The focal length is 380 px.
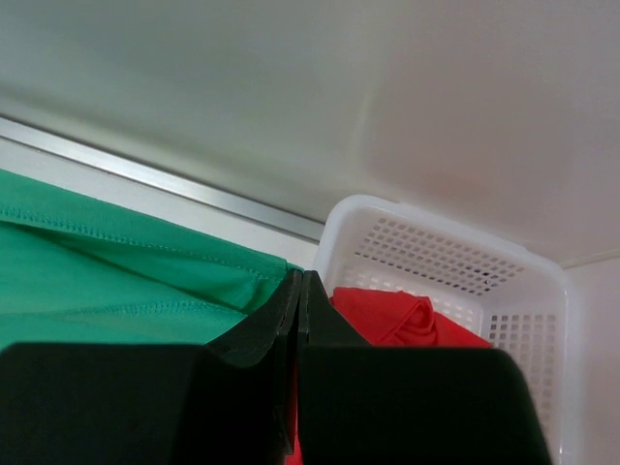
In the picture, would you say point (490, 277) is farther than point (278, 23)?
Yes

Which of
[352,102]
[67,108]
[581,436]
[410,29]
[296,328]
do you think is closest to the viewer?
[296,328]

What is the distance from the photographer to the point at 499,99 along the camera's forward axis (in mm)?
223

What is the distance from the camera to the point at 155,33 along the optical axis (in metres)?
0.247

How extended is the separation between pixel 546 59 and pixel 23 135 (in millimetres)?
499

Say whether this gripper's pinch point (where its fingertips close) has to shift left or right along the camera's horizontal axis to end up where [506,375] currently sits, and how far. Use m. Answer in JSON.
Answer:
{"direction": "right", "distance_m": 0.022}

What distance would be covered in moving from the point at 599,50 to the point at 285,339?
0.203 meters

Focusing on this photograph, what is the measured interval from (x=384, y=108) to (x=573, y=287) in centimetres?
28.9

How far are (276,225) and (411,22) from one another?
298 millimetres

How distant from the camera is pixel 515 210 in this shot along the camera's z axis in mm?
334

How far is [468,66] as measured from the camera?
207 mm

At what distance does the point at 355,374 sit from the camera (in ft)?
0.105

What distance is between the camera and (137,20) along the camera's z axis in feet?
0.791

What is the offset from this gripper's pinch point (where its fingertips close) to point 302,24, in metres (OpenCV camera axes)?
(-0.003, -0.134, 0.062)

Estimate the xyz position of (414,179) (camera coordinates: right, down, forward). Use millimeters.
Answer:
(83, -44, 332)

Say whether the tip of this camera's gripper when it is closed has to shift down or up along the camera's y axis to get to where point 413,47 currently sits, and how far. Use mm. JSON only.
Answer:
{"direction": "up", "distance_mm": 118}

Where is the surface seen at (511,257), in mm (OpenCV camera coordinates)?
(197, 28, 386)

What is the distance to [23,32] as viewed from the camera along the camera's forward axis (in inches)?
11.13

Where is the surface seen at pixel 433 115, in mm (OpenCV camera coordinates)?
(76, -76, 251)

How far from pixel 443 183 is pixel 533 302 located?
0.624 feet

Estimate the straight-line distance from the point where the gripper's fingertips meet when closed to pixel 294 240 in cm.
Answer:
29.8

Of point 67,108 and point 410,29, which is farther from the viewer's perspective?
point 67,108

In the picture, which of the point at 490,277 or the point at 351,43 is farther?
the point at 490,277

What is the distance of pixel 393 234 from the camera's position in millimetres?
394

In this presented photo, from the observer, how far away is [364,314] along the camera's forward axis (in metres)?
0.349

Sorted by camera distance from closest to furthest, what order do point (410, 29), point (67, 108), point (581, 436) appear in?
point (410, 29)
point (581, 436)
point (67, 108)

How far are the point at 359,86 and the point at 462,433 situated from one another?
0.241m
